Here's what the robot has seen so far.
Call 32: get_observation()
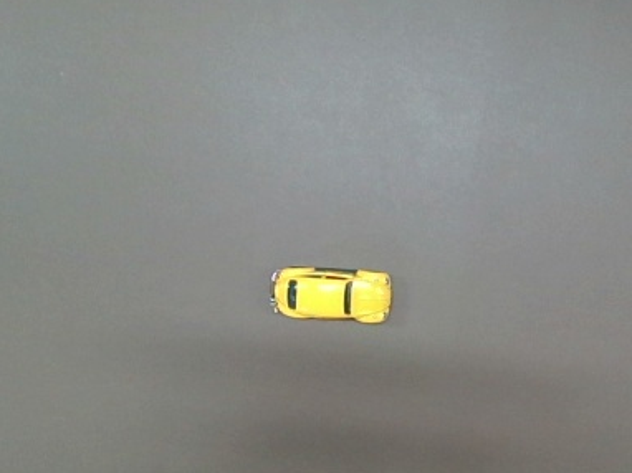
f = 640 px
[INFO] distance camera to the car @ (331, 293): 56.4 centimetres.
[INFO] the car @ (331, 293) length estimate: 10.7 centimetres.
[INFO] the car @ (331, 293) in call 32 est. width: 4.4 centimetres.
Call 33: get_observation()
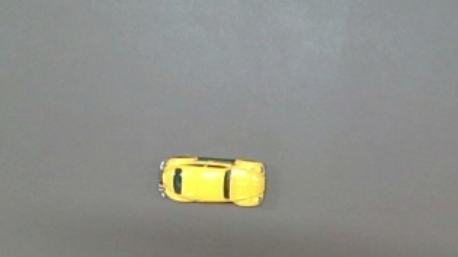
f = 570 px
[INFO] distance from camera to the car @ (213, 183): 56.1 centimetres.
